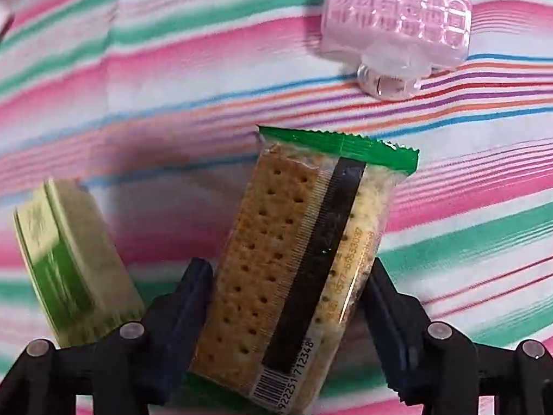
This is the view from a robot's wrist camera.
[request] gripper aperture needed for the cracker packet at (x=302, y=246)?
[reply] ~0.049 meters.
